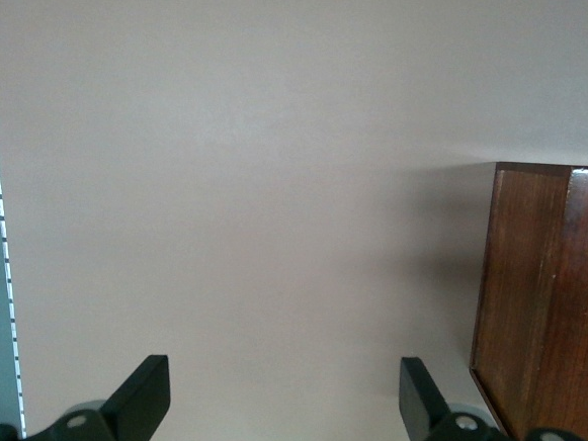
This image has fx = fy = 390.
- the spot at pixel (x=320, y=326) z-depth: 664 millimeters
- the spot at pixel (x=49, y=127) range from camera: 680 millimeters
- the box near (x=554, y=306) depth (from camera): 397 millimeters
